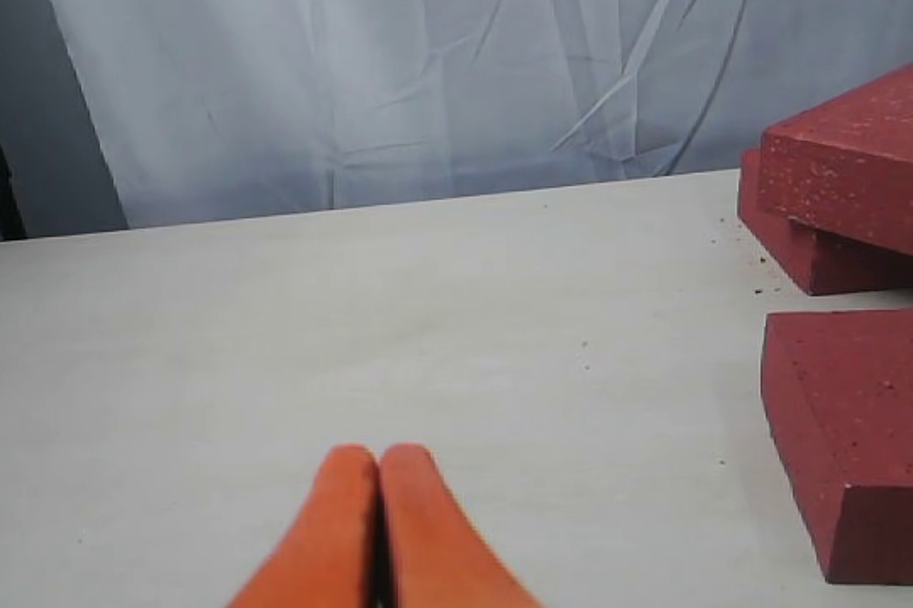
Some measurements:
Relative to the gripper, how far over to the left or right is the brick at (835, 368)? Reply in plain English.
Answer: Something like 19.4 centimeters to the right.
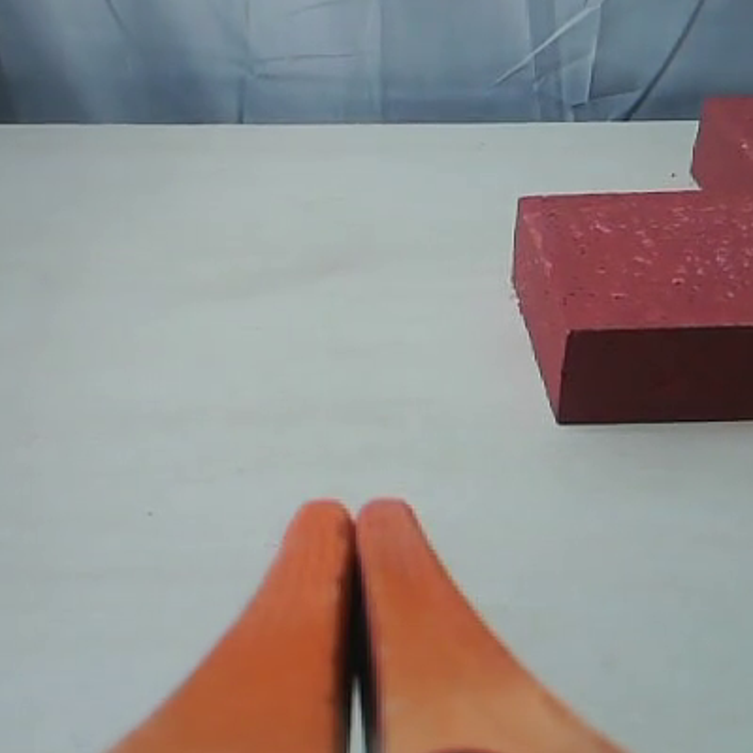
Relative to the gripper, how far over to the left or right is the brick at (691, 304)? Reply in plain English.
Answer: Something like 14.2 centimeters to the right.
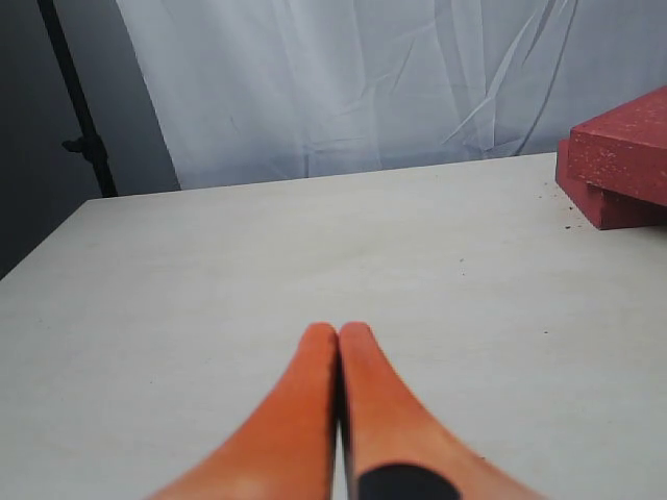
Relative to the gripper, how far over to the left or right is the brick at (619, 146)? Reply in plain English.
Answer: Something like 25.0 centimeters to the right.
